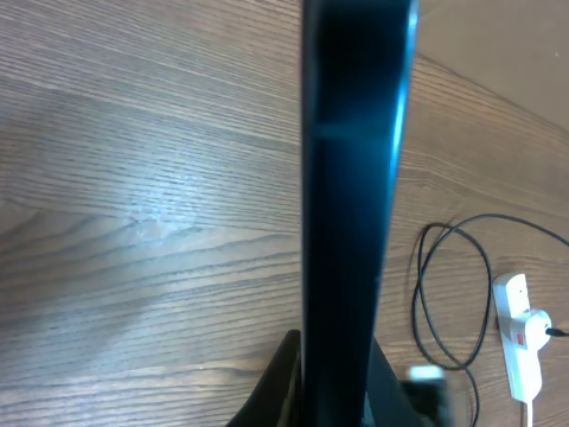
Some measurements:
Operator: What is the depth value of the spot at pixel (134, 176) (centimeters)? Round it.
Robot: 32 cm
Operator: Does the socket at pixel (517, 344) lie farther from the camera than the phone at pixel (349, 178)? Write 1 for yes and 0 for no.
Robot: 1
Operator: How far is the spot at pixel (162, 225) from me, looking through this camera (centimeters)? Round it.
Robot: 33 cm
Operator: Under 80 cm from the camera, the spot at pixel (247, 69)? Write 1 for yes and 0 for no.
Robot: 1
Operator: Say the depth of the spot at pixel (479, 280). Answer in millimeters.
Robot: 555 mm
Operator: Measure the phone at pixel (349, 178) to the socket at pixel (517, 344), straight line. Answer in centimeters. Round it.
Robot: 65 cm
